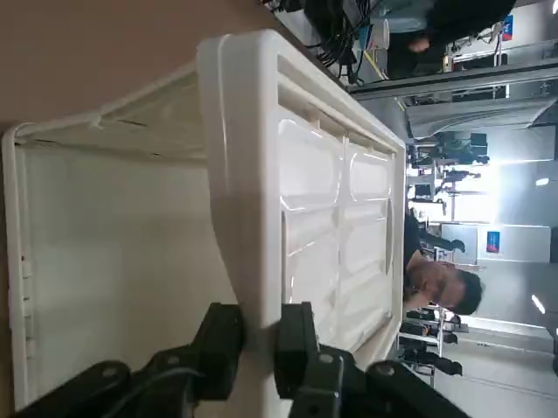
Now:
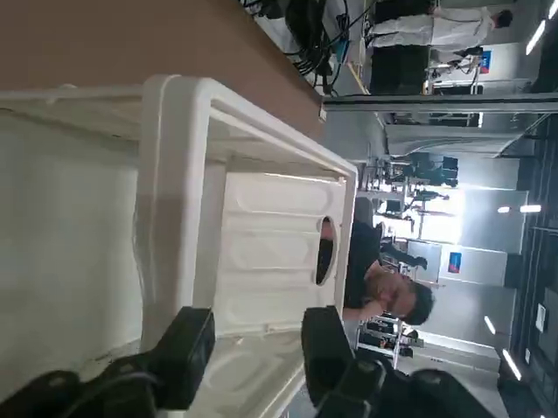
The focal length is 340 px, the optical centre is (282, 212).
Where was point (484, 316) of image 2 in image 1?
[532, 296]
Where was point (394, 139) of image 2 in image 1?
[416, 121]
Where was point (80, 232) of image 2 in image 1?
[129, 259]
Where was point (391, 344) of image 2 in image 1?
[434, 332]
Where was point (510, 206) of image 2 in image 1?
[549, 178]
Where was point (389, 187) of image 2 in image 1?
[416, 171]
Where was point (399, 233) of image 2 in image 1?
[431, 217]
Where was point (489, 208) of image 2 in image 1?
[525, 182]
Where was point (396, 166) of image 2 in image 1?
[421, 149]
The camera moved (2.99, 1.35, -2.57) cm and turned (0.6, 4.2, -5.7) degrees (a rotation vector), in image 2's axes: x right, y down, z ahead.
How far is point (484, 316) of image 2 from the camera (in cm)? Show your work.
Same point in image 1: (532, 296)
Lens distortion: small
With the camera's turn undone = (532, 296) rotated by (-0.6, -4.2, 5.7) degrees = (487, 318)
Shift in x = 487 - 484 = 3 px, too small to triangulate
Estimated depth ≈ 614.5 cm
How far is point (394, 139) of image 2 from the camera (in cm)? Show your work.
Same point in image 1: (416, 121)
Lens distortion: small
With the camera's turn undone = (416, 121) rotated by (-0.6, -4.2, 5.7) degrees = (396, 139)
Shift in x = 396 - 394 = 2 px, too small to triangulate
Estimated depth ≈ 686.1 cm
